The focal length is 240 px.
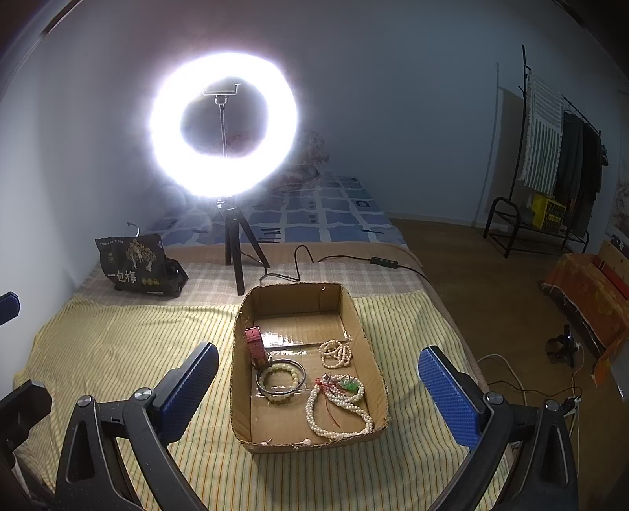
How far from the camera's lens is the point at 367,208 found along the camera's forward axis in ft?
3.366

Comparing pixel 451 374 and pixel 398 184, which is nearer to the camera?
pixel 451 374

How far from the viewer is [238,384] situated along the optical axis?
26.7cm

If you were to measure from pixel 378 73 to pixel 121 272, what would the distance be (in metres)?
1.791

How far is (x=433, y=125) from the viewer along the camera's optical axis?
4.561 feet

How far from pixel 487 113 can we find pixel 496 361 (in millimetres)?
1853

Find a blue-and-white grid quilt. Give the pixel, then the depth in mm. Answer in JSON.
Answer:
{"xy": [330, 212], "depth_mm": 952}

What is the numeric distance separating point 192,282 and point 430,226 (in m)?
1.784

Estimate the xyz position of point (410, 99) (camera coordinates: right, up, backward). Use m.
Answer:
(0.661, 1.228, -1.287)

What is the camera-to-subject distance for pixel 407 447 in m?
0.232

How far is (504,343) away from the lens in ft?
2.548

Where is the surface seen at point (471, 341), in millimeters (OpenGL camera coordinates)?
(637, -280, -817)

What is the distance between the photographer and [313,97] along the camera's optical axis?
51.66 inches

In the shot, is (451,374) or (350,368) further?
(350,368)

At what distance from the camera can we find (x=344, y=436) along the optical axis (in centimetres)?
24.3

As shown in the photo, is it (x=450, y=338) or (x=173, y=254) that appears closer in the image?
(x=450, y=338)

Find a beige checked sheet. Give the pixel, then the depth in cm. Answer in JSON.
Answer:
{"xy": [346, 275], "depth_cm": 55.0}

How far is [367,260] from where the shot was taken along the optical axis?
611 millimetres

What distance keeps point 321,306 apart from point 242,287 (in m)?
0.181

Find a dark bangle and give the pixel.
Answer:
(301, 375)
